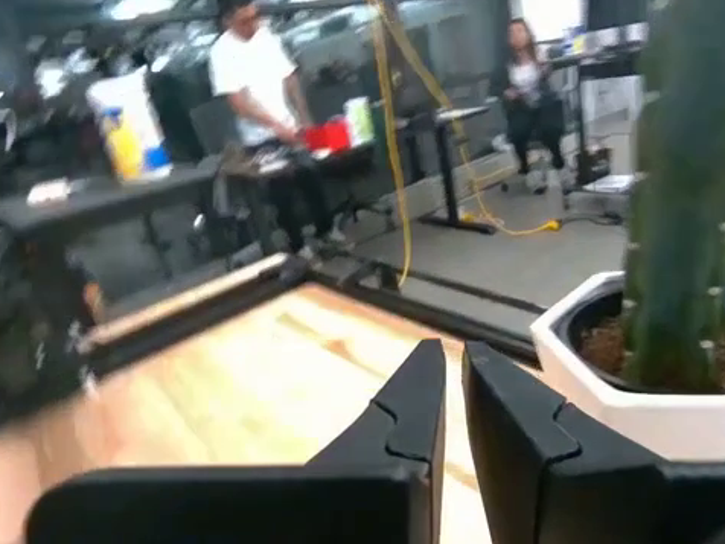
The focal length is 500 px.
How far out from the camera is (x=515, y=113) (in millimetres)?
3284

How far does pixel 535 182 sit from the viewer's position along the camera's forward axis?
11.870 ft

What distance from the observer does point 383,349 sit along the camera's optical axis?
548mm

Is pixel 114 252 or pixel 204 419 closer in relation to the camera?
pixel 204 419

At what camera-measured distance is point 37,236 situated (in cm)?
100.9

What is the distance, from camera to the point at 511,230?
10.089ft

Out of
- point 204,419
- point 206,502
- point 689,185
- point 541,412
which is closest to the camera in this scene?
point 206,502

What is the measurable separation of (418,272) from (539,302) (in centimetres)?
81.5

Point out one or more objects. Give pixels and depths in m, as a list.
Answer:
- green cactus (709,349): 0.199 m

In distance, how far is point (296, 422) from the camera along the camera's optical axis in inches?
18.25

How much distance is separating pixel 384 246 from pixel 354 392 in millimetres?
2857

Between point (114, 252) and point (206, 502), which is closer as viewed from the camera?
point (206, 502)

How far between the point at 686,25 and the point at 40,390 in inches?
26.97

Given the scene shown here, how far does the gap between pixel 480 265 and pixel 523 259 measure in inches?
9.46

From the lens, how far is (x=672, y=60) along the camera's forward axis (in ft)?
0.55

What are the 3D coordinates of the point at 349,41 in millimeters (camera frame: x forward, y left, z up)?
(3402, 79, 1569)

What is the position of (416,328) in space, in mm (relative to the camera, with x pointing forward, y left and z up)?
(574, -65, -66)

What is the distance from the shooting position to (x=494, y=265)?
8.850ft
